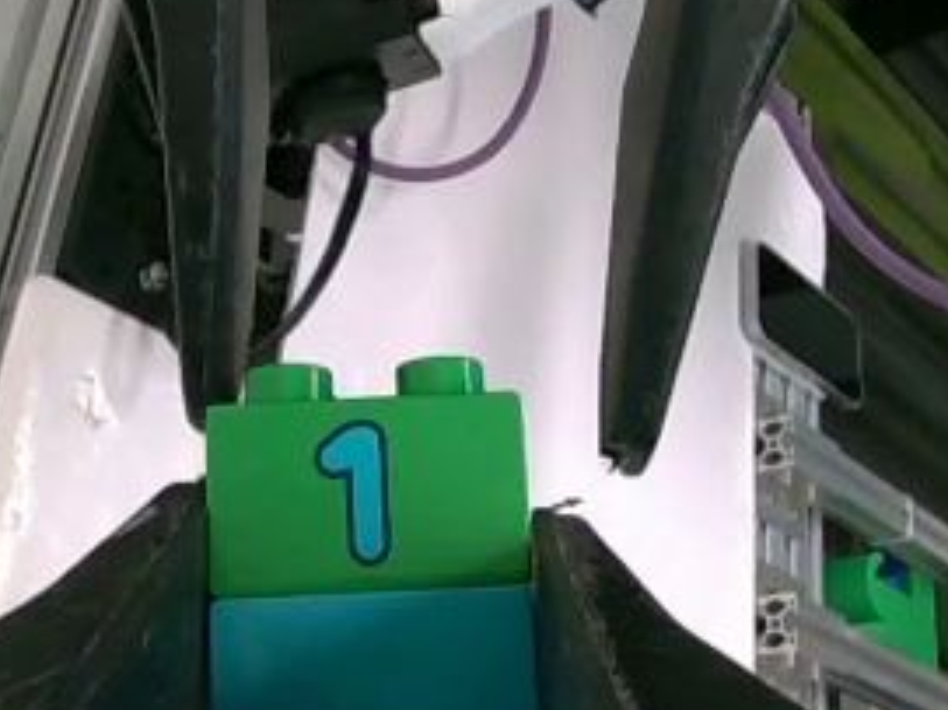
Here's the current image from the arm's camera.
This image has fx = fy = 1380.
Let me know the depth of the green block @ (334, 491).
137 mm
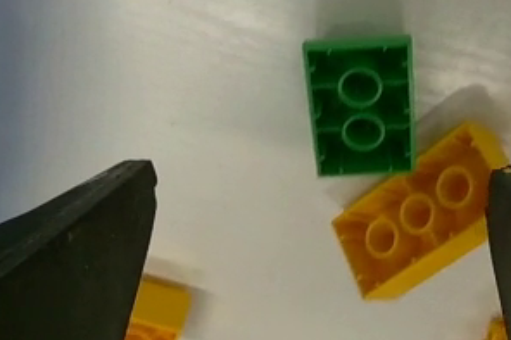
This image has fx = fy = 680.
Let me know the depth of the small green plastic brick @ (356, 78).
208 mm
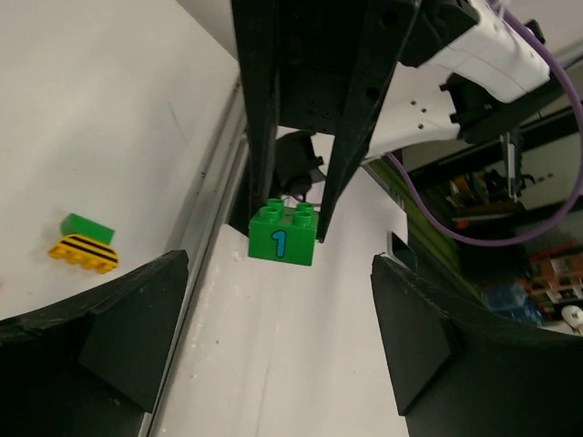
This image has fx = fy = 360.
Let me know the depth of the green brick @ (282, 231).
170 mm
